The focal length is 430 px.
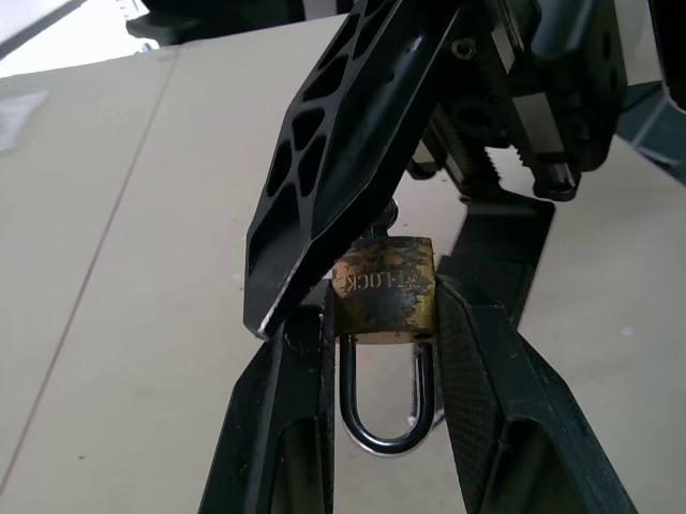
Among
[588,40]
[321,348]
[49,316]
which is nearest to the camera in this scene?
[321,348]

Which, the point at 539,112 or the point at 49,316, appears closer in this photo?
the point at 539,112

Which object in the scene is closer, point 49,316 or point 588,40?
point 588,40

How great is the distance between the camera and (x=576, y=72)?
92mm

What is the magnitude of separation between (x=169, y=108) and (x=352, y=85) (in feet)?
1.67

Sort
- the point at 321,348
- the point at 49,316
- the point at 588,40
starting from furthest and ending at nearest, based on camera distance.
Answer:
the point at 49,316, the point at 588,40, the point at 321,348

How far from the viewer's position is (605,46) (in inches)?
3.81

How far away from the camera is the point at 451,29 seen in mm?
81

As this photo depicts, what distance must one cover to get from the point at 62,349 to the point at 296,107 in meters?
0.30

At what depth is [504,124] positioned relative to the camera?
0.11 m

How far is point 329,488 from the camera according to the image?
6.8cm

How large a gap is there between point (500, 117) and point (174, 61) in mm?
645

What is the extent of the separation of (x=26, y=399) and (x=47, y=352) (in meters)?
0.03

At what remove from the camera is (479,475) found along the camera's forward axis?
0.07m

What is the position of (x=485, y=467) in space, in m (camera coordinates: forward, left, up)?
(0.064, -0.021, -0.032)

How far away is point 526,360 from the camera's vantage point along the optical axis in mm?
65

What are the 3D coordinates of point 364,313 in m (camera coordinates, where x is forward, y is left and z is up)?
(0.090, -0.005, -0.012)

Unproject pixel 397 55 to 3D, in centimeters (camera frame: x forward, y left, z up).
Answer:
(7.9, -1.0, 3.8)

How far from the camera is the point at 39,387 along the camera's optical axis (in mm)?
284

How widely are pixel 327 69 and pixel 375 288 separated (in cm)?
4.7

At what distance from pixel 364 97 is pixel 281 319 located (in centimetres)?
4.5

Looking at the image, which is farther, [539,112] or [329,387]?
[539,112]

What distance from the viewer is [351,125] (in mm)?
78
